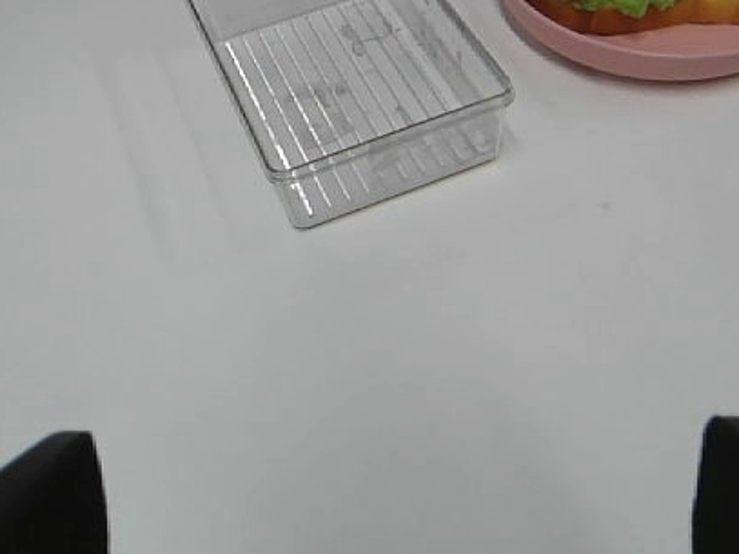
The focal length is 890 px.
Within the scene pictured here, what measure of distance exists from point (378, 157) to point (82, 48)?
24.2cm

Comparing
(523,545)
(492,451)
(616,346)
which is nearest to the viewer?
(523,545)

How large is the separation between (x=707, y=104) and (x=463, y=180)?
0.146m

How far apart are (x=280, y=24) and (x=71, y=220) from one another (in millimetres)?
189

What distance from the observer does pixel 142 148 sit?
1.699ft

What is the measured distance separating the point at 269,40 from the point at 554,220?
22.7cm

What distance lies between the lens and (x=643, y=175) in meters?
0.469

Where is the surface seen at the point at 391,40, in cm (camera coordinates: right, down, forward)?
(1.4, -14.7, 55.5)

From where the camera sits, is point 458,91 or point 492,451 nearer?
point 492,451

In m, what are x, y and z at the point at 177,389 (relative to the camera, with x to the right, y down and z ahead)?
(-0.089, 0.052, 0.418)

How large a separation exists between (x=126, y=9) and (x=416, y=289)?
0.307m

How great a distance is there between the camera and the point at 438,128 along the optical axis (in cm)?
44.8

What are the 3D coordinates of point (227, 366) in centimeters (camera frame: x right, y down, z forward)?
(-6.6, 4.2, 42.3)

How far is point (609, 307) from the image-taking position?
422 mm

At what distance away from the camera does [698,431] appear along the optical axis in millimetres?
380

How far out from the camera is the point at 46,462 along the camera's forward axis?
0.350 feet

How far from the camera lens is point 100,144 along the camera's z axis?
52.3cm

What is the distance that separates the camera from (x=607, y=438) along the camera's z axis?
1.254 ft

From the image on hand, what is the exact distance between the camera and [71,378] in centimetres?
42.8

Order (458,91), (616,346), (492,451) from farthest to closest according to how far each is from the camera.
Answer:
(458,91), (616,346), (492,451)

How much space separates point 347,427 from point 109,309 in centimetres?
13.9

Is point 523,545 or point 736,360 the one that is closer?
point 523,545

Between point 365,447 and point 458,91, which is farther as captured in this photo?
point 458,91
